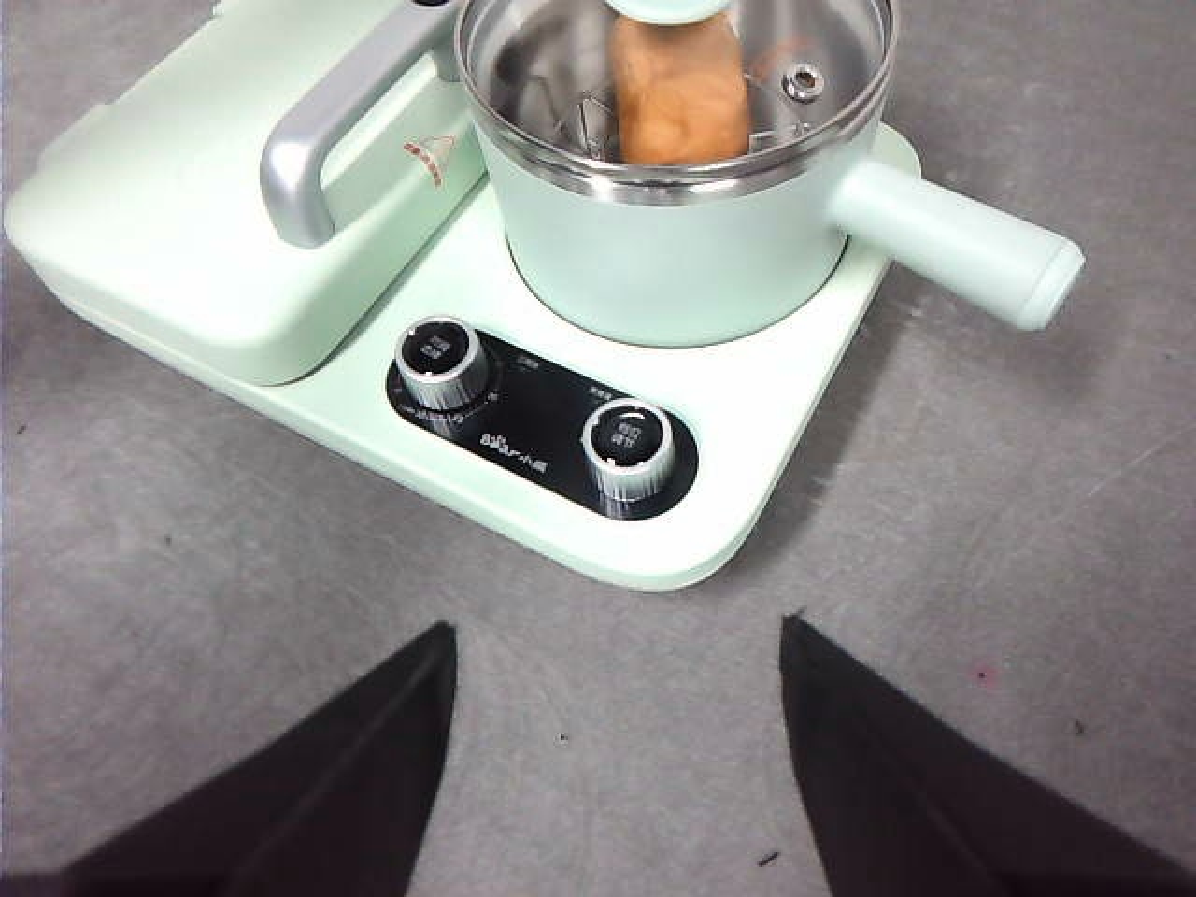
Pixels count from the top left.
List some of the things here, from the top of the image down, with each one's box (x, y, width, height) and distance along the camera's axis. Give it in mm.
mint green cooking pot: [263, 0, 821, 348]; 295 mm
mint green electric cooker: [6, 0, 1076, 589]; 366 mm

